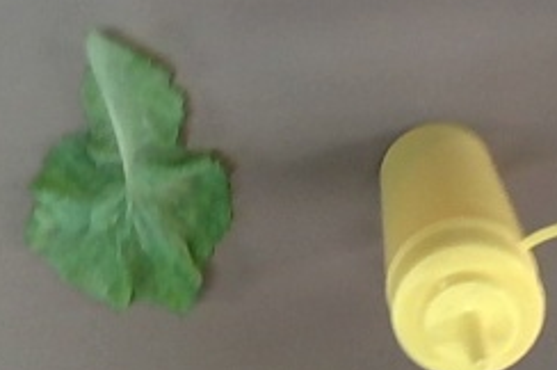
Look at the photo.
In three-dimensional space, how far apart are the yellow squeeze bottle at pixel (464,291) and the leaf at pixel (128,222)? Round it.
0.24 m
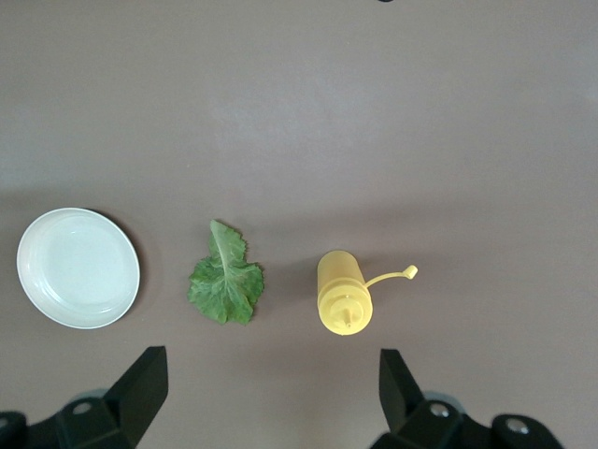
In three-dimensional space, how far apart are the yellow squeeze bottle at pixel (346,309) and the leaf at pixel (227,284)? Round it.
0.23 m
